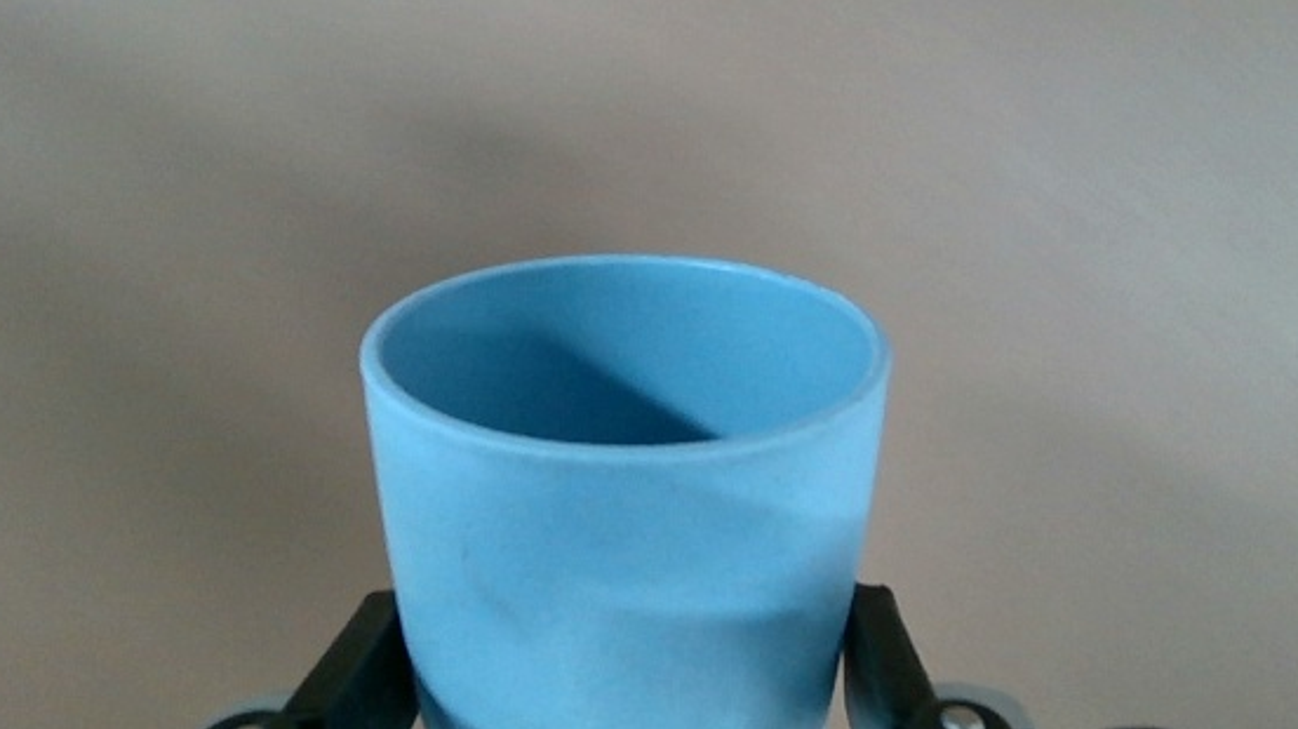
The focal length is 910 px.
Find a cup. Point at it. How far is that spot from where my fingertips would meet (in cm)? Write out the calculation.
Where the fingertips would meet: pixel (630, 617), depth ≈ 16.4 cm
Cup: pixel (650, 598), depth ≈ 11.4 cm
Ahead = object depth − fingertip depth = 11.4 − 16.4 = -5.0 cm
Right of the fingertips ≈ 0.6 cm
Down from the fingertips ≈ -2.1 cm
Distance = √(ahead² + right² + down²) = √((-5.0)² + 0.6² + (-2.1)²) = 5.5 cm
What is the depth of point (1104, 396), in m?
0.344
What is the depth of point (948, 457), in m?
0.358
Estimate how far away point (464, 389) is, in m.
0.159
